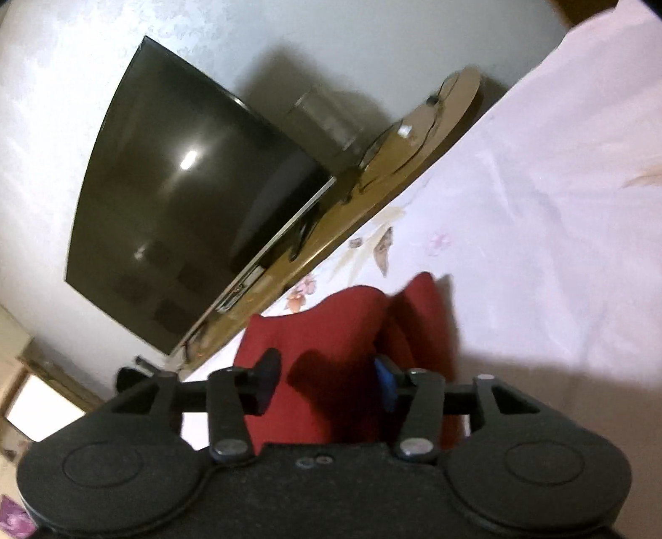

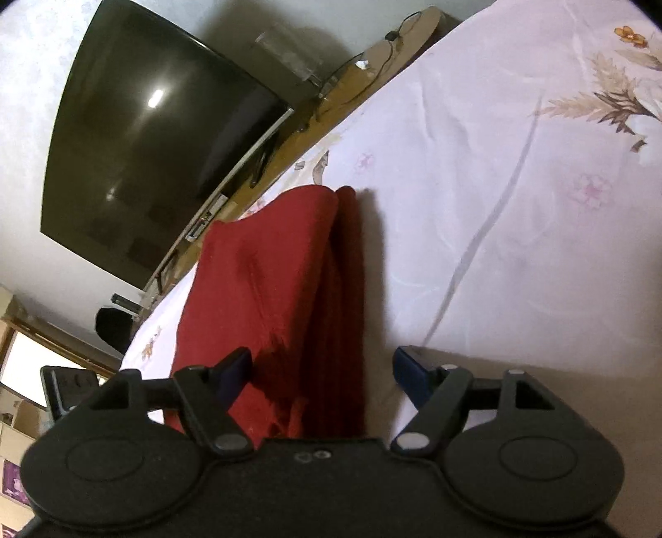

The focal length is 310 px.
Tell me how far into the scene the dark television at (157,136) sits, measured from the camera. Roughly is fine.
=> 30 inches, roughly.
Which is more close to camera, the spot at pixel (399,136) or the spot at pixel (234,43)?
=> Closer: the spot at pixel (399,136)
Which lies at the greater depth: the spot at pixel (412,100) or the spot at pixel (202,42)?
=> I'd go with the spot at pixel (202,42).
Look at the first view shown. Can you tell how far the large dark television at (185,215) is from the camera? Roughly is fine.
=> It's about 36 inches away.
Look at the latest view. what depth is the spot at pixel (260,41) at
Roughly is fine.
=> The spot at pixel (260,41) sits about 26 inches away.
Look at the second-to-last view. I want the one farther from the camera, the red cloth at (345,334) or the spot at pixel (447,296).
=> The spot at pixel (447,296) lies farther out.
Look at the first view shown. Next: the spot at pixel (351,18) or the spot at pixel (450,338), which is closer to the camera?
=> The spot at pixel (450,338), by the look of it.
